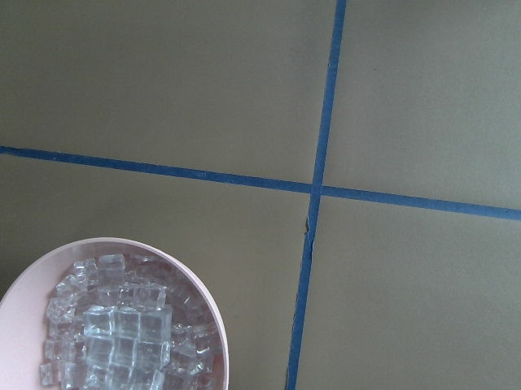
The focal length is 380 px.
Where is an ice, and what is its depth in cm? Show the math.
Pixel: (98, 318)
Endpoints: (84, 320), (113, 320)
Size in pixels = 113 − 84 = 29 px
Actual size ≈ 2.7 cm
Depth = focal length × actual size / size in pixels = 380 × 2.7 / 29 = 35.4 cm
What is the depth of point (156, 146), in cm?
40.8
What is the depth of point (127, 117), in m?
0.414
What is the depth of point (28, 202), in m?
0.417
